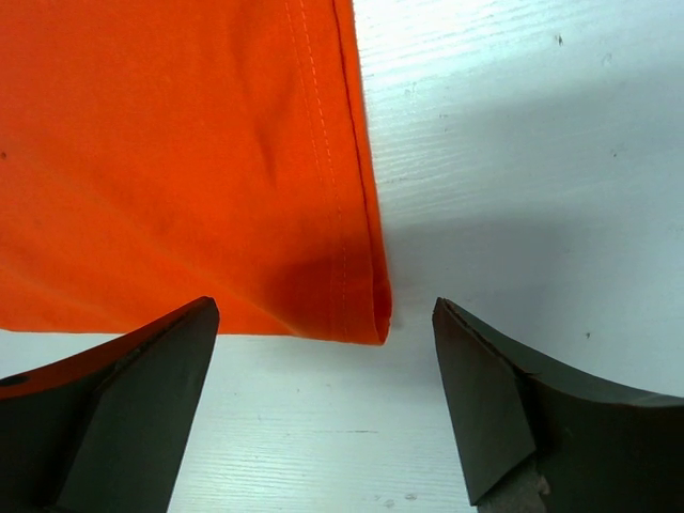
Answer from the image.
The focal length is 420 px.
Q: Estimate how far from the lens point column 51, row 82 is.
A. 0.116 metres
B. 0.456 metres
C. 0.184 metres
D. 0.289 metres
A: C
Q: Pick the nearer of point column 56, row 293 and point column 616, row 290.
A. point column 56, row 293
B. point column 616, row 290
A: B
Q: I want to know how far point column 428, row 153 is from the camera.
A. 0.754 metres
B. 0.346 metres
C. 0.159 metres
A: C
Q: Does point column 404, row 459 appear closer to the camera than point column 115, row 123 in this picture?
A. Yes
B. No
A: B
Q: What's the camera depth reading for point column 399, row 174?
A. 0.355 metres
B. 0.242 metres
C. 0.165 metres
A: C
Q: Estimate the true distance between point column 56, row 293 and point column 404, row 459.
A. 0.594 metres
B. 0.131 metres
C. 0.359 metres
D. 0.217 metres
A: D
